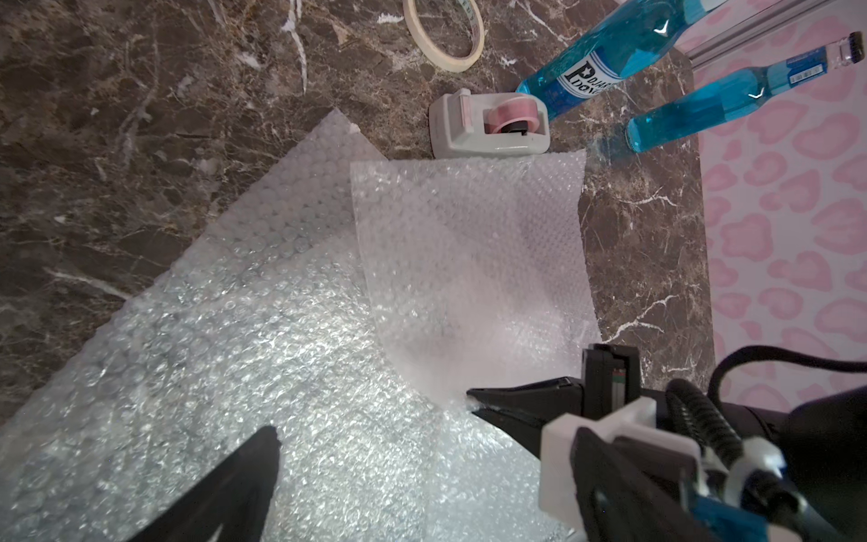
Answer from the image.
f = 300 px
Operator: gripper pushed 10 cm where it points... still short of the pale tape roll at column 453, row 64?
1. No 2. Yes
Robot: 2
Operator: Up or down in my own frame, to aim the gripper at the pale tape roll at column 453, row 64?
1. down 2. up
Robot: 2
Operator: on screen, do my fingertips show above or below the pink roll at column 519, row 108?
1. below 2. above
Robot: 1
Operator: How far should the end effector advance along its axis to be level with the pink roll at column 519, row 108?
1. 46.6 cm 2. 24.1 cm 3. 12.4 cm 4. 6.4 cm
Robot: 2
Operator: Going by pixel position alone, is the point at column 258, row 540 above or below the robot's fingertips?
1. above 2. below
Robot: 2
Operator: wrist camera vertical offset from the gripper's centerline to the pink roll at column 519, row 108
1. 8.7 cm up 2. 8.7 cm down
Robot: 1
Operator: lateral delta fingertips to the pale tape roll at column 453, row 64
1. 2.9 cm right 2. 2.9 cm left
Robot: 1
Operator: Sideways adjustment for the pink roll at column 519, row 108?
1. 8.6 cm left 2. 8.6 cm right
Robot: 2
